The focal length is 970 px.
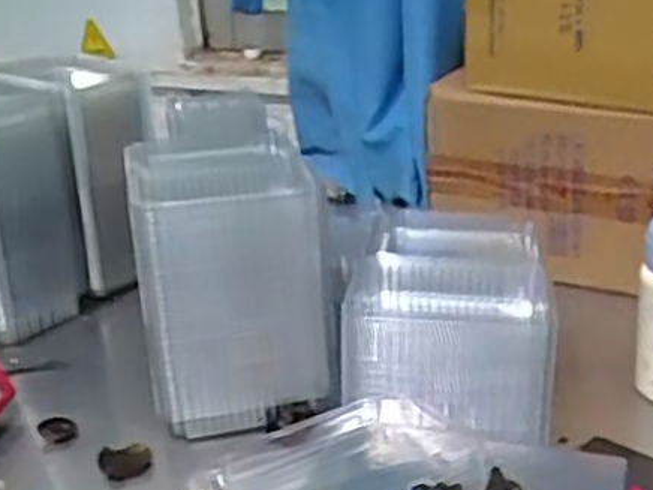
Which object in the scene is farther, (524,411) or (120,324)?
(120,324)

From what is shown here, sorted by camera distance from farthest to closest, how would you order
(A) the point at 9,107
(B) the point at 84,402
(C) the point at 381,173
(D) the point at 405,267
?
(C) the point at 381,173 > (A) the point at 9,107 > (B) the point at 84,402 > (D) the point at 405,267

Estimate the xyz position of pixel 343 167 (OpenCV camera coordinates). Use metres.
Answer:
(0.030, -0.133, 1.665)

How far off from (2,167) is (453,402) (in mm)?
639

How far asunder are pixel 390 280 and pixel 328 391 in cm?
14.5

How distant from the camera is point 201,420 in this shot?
3.036 ft

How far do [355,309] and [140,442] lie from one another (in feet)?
0.891

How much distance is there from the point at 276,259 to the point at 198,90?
3.252 feet

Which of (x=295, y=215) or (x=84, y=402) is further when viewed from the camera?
(x=84, y=402)

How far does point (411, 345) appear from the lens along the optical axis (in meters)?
0.774

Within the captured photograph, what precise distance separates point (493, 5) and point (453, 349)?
45.9cm

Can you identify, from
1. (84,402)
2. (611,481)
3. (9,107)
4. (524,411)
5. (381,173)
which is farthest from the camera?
(381,173)

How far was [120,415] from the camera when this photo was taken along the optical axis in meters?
1.006

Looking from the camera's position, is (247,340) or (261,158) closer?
(247,340)

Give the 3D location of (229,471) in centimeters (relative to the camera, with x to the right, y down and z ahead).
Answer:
(-7.0, 16.4, 69.9)

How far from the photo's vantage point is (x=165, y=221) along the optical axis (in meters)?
0.876

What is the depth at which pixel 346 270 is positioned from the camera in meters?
1.118

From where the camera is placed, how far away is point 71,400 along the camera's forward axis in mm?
1028

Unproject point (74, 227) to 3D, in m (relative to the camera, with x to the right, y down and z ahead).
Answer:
(-0.316, -0.022, 1.235)

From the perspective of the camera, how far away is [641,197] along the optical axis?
1.072 metres

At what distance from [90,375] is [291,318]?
1.029 ft

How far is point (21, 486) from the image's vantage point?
2.976ft

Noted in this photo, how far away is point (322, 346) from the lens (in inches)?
36.53
